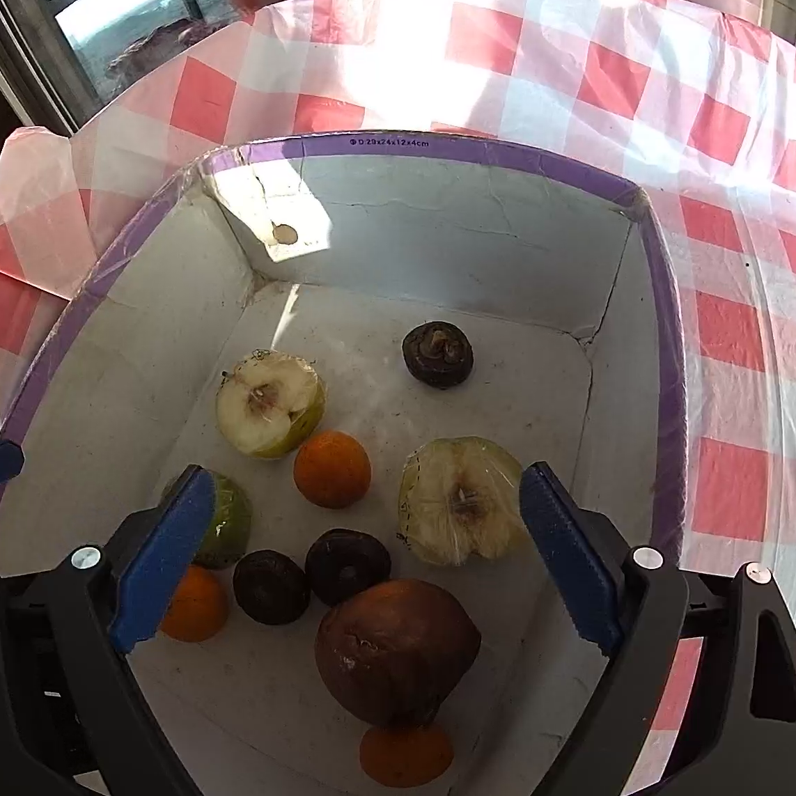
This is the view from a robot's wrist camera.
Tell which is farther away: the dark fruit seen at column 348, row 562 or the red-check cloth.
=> The red-check cloth.
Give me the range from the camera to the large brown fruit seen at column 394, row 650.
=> Approximately 12.6 centimetres.
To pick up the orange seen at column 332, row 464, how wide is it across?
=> Approximately 3.9 centimetres.
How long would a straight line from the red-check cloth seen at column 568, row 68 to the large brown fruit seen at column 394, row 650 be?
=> Approximately 38.6 centimetres.
